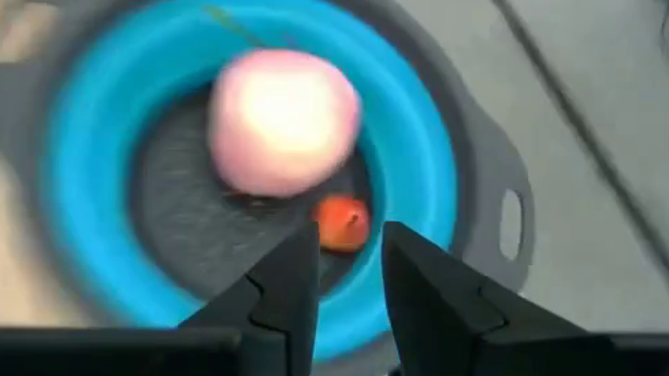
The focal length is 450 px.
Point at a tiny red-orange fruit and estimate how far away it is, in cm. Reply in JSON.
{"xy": [341, 223], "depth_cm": 22.8}
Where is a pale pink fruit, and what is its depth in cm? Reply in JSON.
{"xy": [281, 121], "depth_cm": 20.3}
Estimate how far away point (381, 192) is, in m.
0.234
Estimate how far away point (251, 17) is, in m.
0.231
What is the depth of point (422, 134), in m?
0.229
